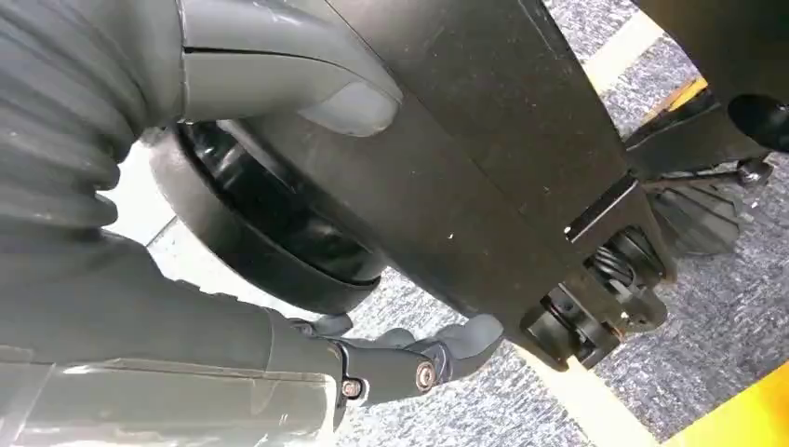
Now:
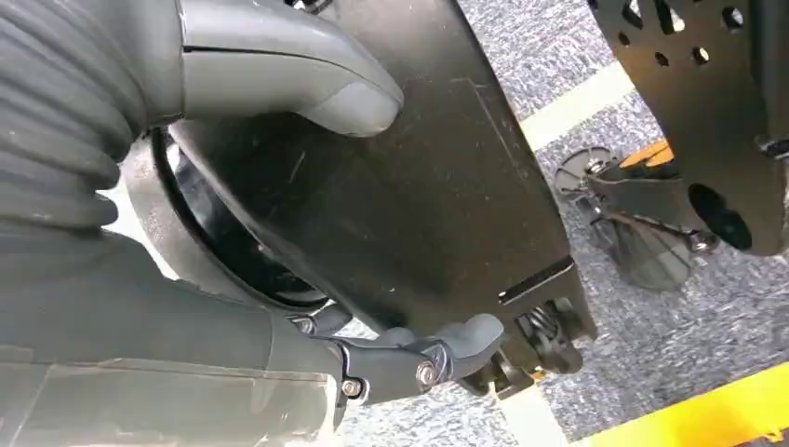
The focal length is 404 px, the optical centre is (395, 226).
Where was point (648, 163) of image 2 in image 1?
[669, 109]
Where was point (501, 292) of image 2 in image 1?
[567, 228]
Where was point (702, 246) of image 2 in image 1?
[754, 177]
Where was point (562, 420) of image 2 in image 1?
[645, 418]
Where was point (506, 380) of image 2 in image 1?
[589, 344]
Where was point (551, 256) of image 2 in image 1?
[613, 172]
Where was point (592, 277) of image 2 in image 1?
hidden
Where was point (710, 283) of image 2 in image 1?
[763, 237]
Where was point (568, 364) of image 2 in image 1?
[653, 311]
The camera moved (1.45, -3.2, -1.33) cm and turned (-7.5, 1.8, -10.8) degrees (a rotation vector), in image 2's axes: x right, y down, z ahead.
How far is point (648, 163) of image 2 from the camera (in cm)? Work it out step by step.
Match in image 1: (669, 109)
Lens distortion: small
Without the rotation = (669, 109) rotated by (7.5, -1.8, 10.8) degrees = (683, 107)
Shift in y = 107 − 163 = -56 px
Pixels from centre = 107 − 226 = -119 px
Depth = (focal length × move down − pixels from centre × move ahead) ÷ shift = (404 × (-3.2) − (-119) × (-1.33)) ÷ (-56) = (-1292.8 − 158.27) ÷ (-56) = -1451.07 ÷ (-56) = 25.9 cm
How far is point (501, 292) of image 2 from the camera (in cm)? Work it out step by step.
Match in image 1: (567, 228)
Lens distortion: small
Without the rotation = (567, 228) rotated by (7.5, -1.8, 10.8) degrees = (554, 206)
Shift in y = 206 − 292 = -86 px
Pixels from centre = 206 − 226 = -20 px
Depth = (focal length × move down − pixels from centre × move ahead) ÷ shift = (404 × (-3.2) − (-20) × (-1.33)) ÷ (-86) = (-1292.8 − 26.6) ÷ (-86) = -1319.4 ÷ (-86) = 15.3 cm
